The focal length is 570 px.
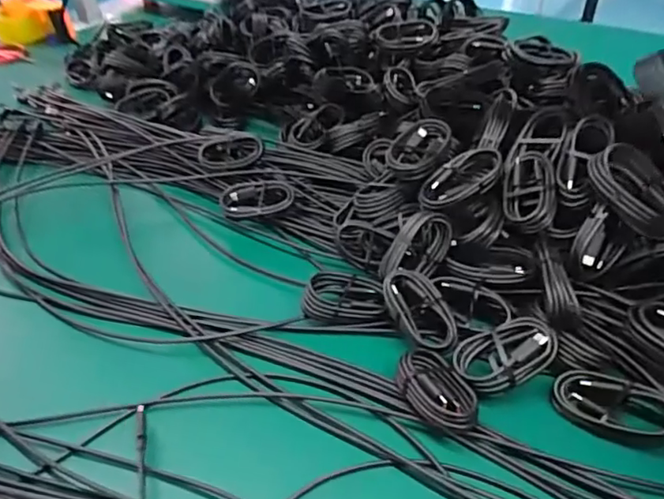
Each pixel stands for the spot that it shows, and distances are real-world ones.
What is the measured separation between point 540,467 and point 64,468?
310 mm

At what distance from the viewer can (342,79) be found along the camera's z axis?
70.0 centimetres

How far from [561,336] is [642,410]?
7.2cm

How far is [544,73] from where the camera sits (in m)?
0.63

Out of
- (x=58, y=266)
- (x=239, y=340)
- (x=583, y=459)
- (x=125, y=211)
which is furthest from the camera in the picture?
(x=125, y=211)

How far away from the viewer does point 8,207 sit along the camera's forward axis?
603mm

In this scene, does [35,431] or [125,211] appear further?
[125,211]

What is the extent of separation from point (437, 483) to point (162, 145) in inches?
19.37

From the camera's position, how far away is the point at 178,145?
0.67 m

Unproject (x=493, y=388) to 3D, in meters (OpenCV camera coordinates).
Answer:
(0.112, 0.097, 0.391)

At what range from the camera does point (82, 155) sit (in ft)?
2.22

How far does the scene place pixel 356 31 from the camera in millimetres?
765

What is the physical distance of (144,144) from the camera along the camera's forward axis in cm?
67.3

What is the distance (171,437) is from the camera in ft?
1.28

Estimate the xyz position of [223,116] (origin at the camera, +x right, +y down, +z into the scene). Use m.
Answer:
(-0.146, -0.177, 0.779)

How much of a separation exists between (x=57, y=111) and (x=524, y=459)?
28.38 inches

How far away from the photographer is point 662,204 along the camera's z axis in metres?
0.43

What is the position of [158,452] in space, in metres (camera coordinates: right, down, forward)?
(-0.121, 0.142, 0.381)

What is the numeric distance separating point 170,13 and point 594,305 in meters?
1.15

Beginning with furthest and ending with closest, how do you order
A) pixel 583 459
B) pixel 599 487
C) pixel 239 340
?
1. pixel 239 340
2. pixel 583 459
3. pixel 599 487

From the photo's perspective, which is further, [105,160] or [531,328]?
[105,160]

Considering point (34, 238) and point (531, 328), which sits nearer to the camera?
point (531, 328)

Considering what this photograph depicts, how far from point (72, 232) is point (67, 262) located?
2.04 inches
